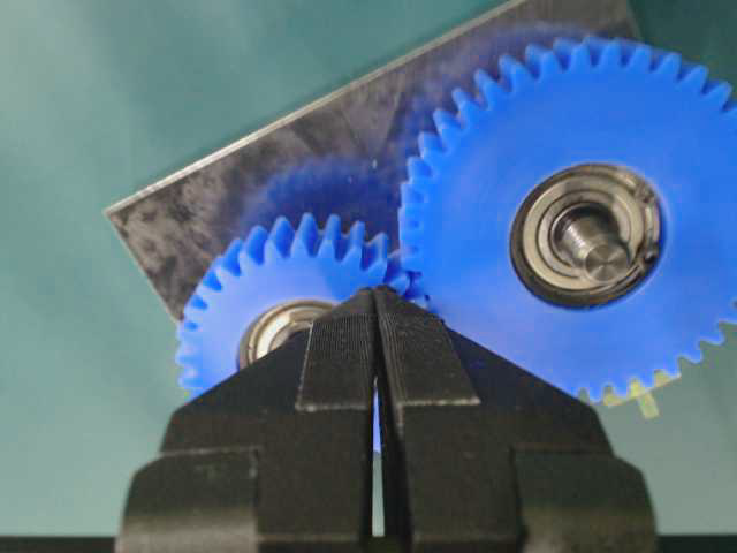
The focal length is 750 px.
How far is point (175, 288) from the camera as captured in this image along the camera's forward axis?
0.215 metres

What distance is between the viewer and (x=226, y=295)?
0.584 ft

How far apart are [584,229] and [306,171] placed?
0.257 ft

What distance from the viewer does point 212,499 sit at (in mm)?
76

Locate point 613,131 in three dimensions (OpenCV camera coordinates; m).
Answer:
(0.052, -0.032, 0.155)

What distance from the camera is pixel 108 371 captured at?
25.2cm

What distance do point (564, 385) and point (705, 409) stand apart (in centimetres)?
10.0

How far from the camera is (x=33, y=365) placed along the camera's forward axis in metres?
0.252

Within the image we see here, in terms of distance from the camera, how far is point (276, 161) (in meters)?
0.201

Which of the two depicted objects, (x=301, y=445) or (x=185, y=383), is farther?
(x=185, y=383)

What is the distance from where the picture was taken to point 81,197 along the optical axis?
22.9 centimetres

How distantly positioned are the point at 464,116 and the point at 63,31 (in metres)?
0.125

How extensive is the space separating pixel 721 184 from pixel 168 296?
14.6cm

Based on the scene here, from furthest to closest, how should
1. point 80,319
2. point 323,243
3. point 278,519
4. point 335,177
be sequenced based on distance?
point 80,319 → point 335,177 → point 323,243 → point 278,519

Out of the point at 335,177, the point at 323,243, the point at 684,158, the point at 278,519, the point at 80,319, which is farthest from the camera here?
the point at 80,319

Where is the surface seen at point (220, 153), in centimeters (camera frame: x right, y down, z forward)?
(-3.8, -3.6, 20.0)

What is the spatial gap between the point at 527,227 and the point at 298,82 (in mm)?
86

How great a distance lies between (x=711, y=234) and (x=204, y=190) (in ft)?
0.416

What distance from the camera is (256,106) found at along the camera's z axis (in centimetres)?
21.6

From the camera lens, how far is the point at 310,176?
0.202m

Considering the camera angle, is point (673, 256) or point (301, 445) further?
point (673, 256)

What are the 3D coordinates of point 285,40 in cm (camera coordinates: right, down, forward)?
(-2.2, -6.9, 20.9)

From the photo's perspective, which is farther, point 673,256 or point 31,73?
point 31,73
